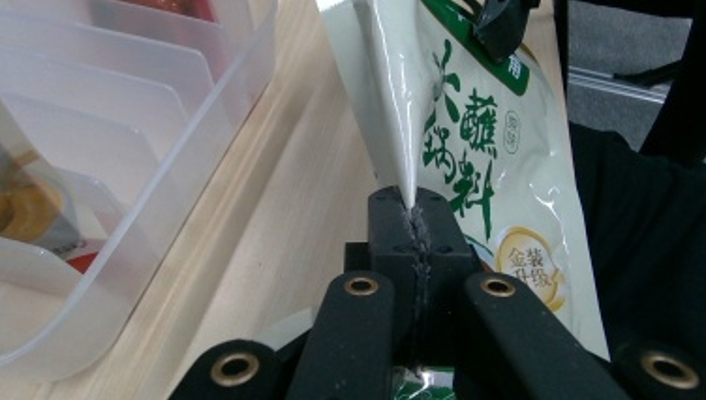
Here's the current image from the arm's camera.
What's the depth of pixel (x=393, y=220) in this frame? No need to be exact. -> approximately 9 centimeters
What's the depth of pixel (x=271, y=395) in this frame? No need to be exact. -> approximately 5 centimeters
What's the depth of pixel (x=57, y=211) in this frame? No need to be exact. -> approximately 15 centimeters
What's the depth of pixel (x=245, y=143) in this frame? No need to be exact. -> approximately 24 centimeters
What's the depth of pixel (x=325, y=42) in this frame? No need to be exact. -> approximately 30 centimeters
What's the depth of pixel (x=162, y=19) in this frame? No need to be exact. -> approximately 21 centimeters
